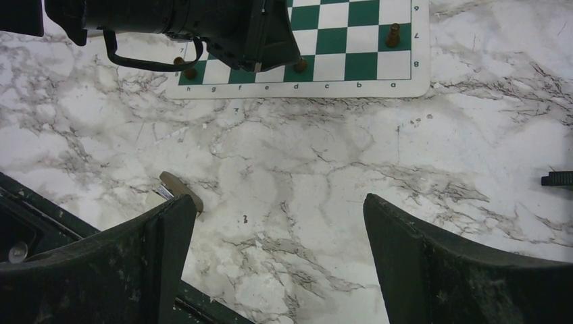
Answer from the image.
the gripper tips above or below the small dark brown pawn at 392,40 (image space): Below
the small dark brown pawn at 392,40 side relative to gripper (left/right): Right
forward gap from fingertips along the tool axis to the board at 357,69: 22.5 cm
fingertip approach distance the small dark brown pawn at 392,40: 23.9 cm
